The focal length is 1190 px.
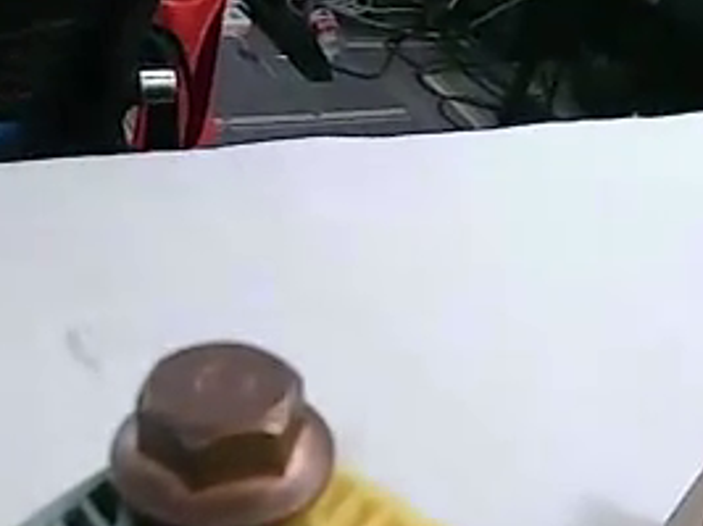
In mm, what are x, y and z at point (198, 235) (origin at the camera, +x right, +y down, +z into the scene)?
(-75, -13, 577)

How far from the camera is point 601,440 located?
1.846 ft

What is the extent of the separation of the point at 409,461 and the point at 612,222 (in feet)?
0.882

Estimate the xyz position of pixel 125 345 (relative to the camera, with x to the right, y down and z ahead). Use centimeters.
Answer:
(-9.5, 3.5, 49.7)

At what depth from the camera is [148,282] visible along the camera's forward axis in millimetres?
533

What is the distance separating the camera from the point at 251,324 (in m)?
0.543

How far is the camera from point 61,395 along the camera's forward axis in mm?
463

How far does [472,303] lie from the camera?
0.615 m

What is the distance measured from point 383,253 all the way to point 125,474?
0.512 metres

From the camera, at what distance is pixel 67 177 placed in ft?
1.918

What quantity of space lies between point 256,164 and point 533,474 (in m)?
0.234

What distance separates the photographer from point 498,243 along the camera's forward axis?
0.667 m

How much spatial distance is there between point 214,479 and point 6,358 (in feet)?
1.238

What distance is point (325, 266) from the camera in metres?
0.601

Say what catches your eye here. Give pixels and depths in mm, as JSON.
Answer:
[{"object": "copper bolt", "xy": [225, 432], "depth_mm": 111}]
